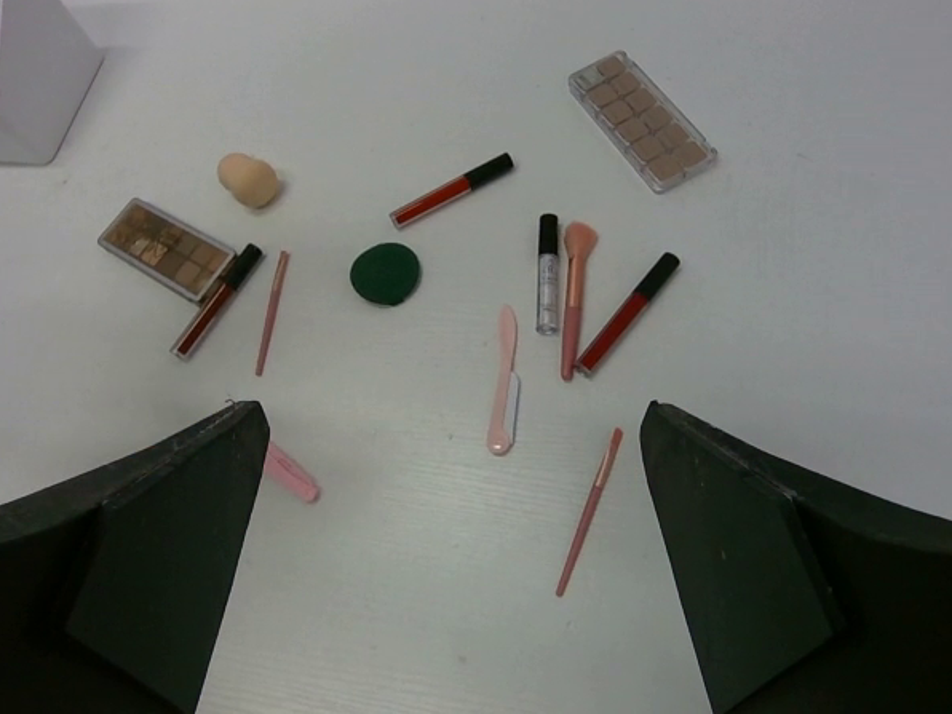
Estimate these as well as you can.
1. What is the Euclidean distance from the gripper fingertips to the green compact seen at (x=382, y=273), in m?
0.325
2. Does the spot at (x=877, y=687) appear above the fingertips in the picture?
no
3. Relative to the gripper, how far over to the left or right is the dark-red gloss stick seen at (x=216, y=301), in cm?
18.0 to the left
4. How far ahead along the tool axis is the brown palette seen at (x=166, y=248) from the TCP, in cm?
30.4
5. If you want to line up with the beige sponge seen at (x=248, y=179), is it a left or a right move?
left
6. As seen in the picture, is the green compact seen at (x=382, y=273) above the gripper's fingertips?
yes
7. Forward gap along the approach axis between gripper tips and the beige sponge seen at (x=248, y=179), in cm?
33.0
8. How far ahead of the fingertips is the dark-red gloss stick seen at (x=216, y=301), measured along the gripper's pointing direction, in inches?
9.7
